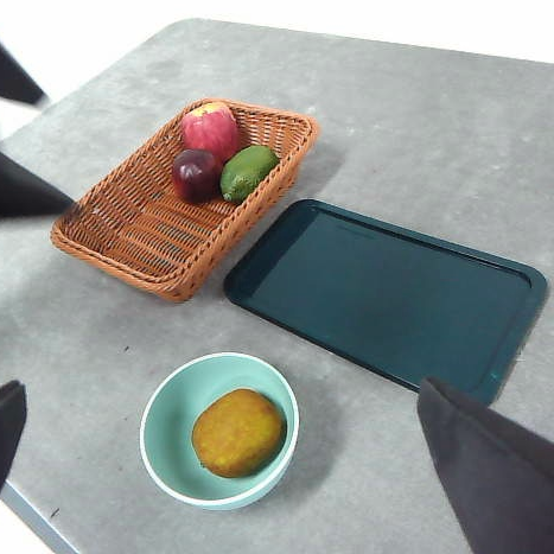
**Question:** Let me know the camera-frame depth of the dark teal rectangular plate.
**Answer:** From the lens, the dark teal rectangular plate is about 19.8 inches away.

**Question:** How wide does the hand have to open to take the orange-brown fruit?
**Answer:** From the image, the width of the orange-brown fruit is estimated at 2.8 inches.

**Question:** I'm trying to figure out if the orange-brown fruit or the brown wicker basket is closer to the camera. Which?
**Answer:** Checking the orange-brown fruit against the brown wicker basket, the one with less depth is the orange-brown fruit.

